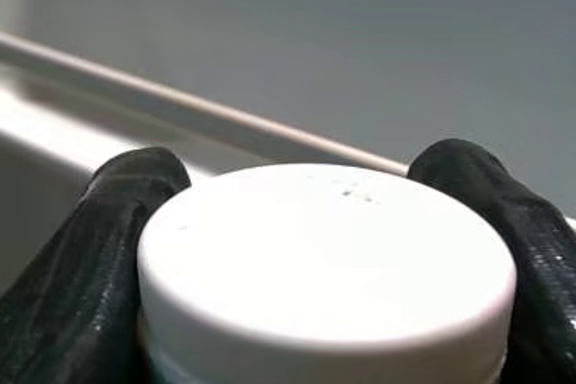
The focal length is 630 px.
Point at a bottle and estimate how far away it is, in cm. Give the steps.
Location: (328, 315)
Endpoints: (142, 341), (505, 341)
Span in the image = 505 − 142 = 363 px
True span ≈ 3.5 cm
Depth = focal length × true span ÷ span in the image = 630 × 3.5 ÷ 363 = 6.1 cm
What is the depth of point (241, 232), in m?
0.067
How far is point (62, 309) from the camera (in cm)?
5.9
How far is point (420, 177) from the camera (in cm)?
9.6
